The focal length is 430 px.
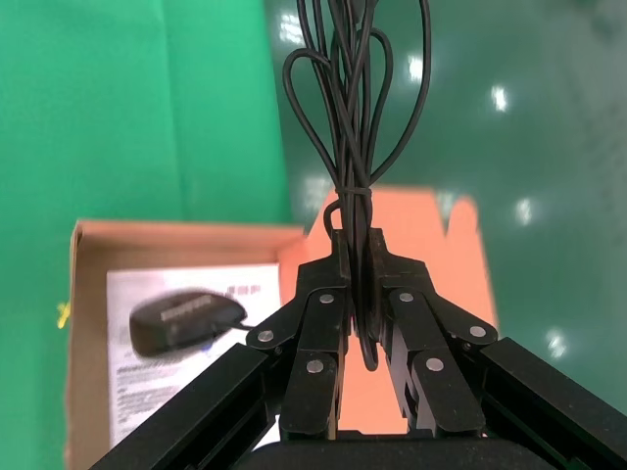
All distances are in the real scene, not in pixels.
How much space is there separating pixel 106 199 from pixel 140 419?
17.3 cm

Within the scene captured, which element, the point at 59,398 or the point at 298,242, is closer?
the point at 59,398

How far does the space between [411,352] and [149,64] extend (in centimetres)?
39.8

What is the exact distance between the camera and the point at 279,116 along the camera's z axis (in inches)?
18.87

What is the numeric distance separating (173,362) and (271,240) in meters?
0.132

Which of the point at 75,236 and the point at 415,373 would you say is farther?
the point at 75,236

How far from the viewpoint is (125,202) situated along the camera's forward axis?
357 millimetres

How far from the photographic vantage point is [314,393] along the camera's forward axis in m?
0.083

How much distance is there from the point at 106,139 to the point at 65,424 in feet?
0.717

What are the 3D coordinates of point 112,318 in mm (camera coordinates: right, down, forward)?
(-152, 63, 327)

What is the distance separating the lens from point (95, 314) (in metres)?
0.321

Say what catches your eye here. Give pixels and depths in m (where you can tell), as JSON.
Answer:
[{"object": "printed sheet", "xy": [139, 377], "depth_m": 0.328}, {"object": "box", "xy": [88, 334], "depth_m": 0.315}, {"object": "mouse", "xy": [185, 321]}, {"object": "orange lid", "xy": [441, 254], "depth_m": 0.496}]

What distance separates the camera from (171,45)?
0.421 m

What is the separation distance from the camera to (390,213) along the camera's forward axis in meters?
0.470

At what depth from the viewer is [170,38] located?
0.421 meters

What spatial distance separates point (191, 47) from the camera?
0.433m

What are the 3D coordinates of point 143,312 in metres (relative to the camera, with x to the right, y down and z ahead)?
(-0.127, 0.058, 0.324)

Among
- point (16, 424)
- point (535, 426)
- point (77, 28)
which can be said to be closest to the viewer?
point (535, 426)
